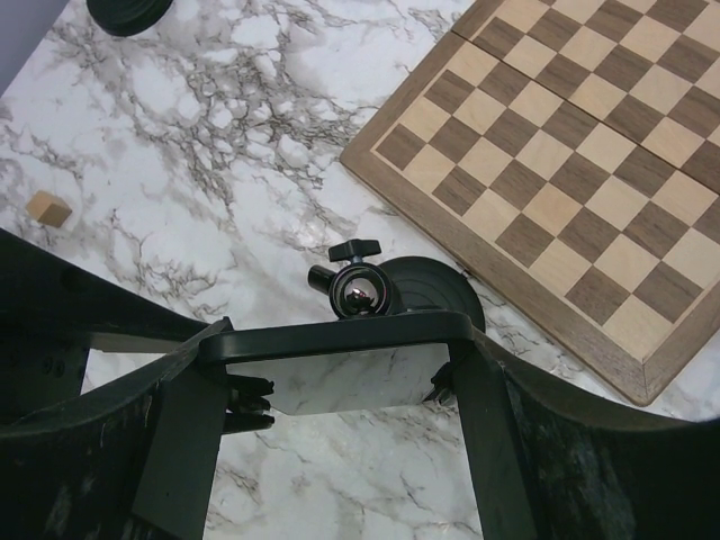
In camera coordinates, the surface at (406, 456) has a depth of 13in.
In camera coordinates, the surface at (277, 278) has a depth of 15in.
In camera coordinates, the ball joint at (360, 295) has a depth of 7in.
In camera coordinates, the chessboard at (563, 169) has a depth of 13in.
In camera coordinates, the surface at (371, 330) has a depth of 4in.
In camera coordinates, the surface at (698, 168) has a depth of 12in.
